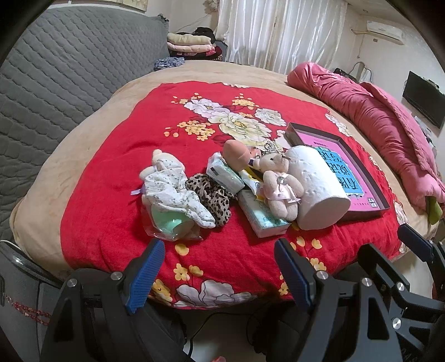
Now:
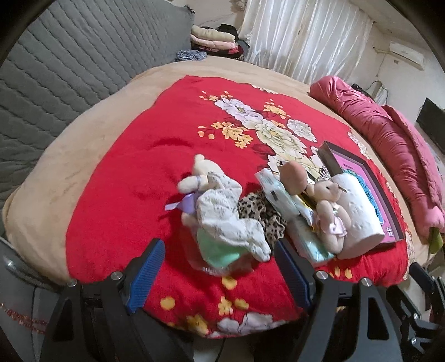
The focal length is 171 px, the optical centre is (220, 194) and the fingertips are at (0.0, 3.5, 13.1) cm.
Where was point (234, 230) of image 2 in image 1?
[169, 197]
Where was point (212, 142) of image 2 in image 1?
[176, 139]
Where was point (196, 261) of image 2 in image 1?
[151, 230]
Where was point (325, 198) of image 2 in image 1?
[269, 169]
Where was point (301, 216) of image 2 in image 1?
[247, 188]
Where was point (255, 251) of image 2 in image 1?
[191, 215]
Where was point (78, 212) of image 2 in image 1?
[69, 207]
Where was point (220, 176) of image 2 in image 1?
[164, 160]
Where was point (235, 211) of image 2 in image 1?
[177, 186]
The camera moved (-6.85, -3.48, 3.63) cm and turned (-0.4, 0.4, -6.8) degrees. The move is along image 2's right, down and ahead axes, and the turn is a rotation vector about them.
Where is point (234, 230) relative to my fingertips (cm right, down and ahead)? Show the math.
In image 1: (169, 197)
Lens distortion: small
With the camera's turn undone = (169, 197) rotated by (0.4, -0.4, 6.8) degrees = (168, 190)
Disparity in x = 168 - 234 = -66 px
Pixels from centre = 168 - 220 = -52 px
Depth = (focal length × move right - pixels from centre × move ahead) / disparity = (171 × (-6.85) - (-52) × 3.63) / (-66) = (-1171.35 - (-188.76)) / (-66) = -982.59 / (-66) = 14.9 cm
Right of the camera = (x - centre x) × depth / focal length = (234 - 220) × 14.9 / 171 = 1.2 cm
Down from the camera = (y - centre y) × depth / focal length = (230 - 194) × 14.9 / 171 = 3.1 cm
From the fingertips = (right, down, depth) - fingertips = (1.2, 3.1, 14.9) - (0.0, 3.5, 13.1) = (1.2, -0.4, 1.8) cm
Would the fingertips close on that exact spot? no
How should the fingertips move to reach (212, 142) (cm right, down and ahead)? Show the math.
In image 1: (176, 139)
Lens distortion: too large to triangulate
Depth by eye ≈ 31.6 cm
Right of the camera ≈ -1.6 cm
Down from the camera ≈ -10.0 cm
From the fingertips = (right, down, depth) - fingertips = (-1.6, -10.0, 31.6) - (0.0, 3.5, 13.1) = (-1.6, -13.5, 18.5) cm
Would the fingertips close on that exact spot? no
